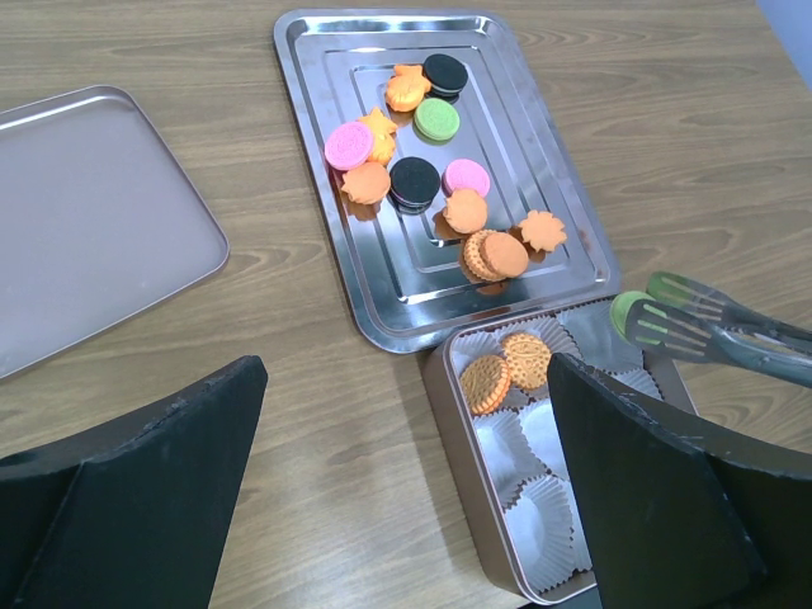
Based on the image, should the gripper go left or right to approach the round orange cookie @ (486,379)? right
is the orange flower cookie @ (368,183) close enough for the fingertips if they can only reach 38 cm? Answer yes or no. Yes.
For the silver tray @ (412,297) to reach the location of the round orange cookie @ (486,379), what distances along the camera's left/right, up/down and forward/back are needed? Report lengths in cm. Count right and up and forward as positive. 5.4, -6.2, -4.5
